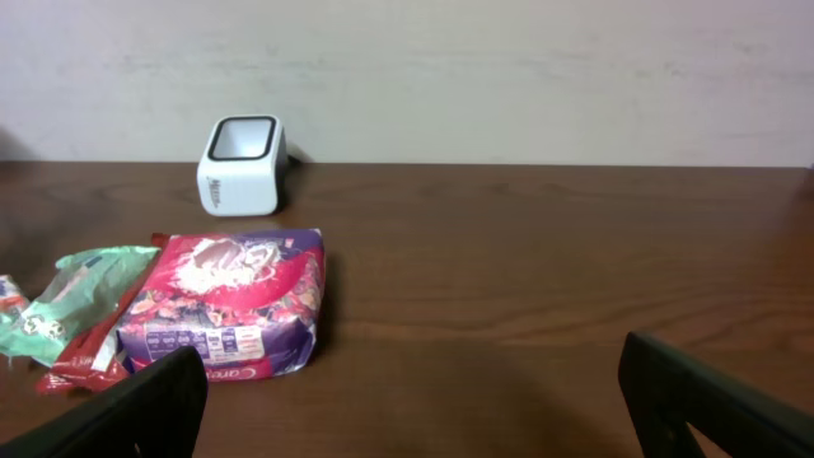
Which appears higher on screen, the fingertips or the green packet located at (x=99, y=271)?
the green packet located at (x=99, y=271)

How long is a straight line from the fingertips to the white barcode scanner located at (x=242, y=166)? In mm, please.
about 421 mm

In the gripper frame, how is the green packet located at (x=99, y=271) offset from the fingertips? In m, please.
left: 0.247 m, down: 0.099 m, forward: 0.213 m

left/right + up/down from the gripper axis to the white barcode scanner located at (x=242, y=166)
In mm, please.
left: 183 mm, down: 58 mm

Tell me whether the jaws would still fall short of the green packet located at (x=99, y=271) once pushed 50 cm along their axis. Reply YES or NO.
NO

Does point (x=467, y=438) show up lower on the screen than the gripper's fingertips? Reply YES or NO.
YES

